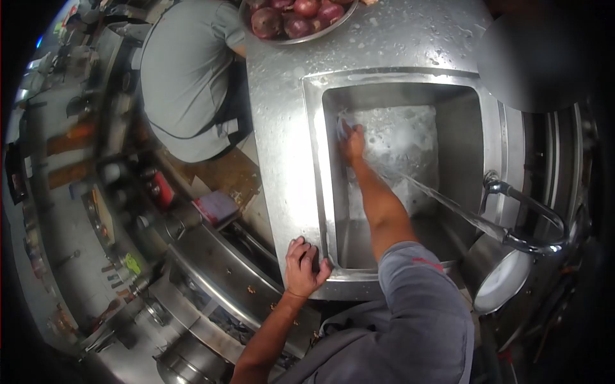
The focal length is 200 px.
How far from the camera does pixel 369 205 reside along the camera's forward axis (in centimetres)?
41.2

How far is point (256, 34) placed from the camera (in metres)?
0.260

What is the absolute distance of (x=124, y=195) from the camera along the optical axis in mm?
1308

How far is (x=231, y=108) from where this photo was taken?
22.46 inches

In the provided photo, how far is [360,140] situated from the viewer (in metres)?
0.569

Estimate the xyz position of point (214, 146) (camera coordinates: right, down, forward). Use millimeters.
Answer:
(-286, -143, 581)

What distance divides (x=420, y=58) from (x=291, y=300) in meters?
0.604

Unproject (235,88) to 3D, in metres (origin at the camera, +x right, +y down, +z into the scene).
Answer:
(-0.226, -0.342, 0.567)

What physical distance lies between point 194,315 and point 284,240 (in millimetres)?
1081

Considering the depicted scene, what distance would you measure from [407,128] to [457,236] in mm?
386

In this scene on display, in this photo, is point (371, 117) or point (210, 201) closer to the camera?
point (371, 117)

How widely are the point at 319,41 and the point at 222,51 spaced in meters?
0.361

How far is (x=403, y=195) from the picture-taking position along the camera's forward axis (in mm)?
650

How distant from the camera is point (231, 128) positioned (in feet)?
1.962

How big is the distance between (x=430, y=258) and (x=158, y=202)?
1.942 metres

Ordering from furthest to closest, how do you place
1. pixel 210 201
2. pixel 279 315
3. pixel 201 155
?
pixel 210 201
pixel 201 155
pixel 279 315

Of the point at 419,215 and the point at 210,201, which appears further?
the point at 210,201

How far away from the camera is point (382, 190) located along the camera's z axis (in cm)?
40.3

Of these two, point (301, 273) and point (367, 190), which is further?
point (367, 190)

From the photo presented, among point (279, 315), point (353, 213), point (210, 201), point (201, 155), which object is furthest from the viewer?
point (210, 201)

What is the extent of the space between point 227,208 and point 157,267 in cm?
69.1

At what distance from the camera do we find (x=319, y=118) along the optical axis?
0.368 metres

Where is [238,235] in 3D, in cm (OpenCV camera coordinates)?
(-43.9, 29.8, 125.3)
